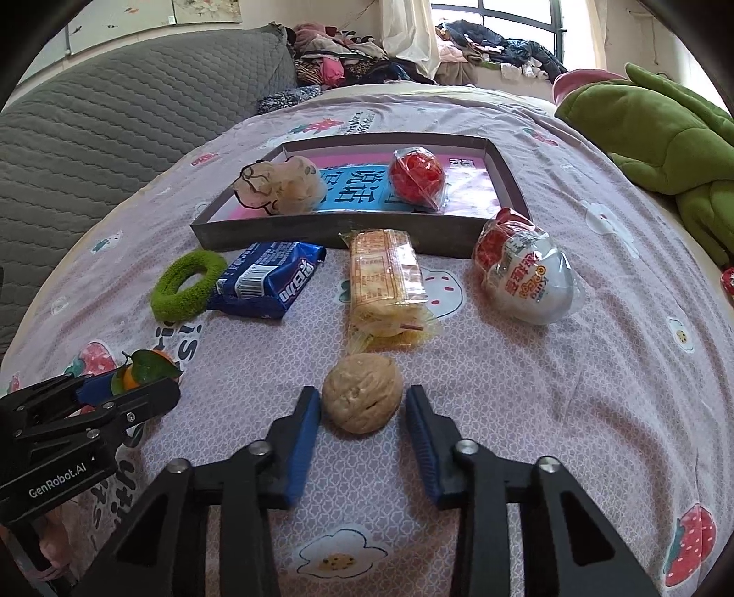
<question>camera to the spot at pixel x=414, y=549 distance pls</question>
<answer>approx. 0.080 m</answer>
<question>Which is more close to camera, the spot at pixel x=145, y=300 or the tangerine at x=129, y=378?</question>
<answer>the tangerine at x=129, y=378</answer>
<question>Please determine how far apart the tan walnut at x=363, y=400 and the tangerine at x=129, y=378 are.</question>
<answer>approx. 0.139 m</answer>
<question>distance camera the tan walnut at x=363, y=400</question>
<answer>approx. 0.103 m</answer>
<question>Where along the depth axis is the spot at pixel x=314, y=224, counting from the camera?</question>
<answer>approx. 0.200 m</answer>
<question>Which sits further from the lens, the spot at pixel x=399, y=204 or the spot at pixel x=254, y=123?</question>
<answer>the spot at pixel x=254, y=123</answer>
